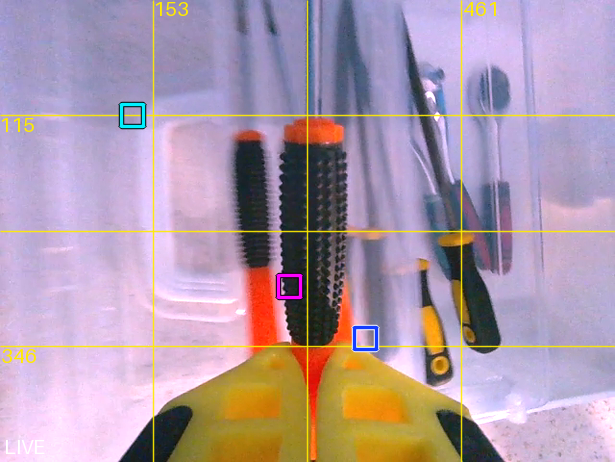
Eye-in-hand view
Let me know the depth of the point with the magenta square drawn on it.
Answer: 8.0cm.
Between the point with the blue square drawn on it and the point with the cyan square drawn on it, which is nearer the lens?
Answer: The point with the blue square drawn on it, it seems.
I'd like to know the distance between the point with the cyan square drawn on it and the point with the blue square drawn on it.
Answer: Around 18.7cm.
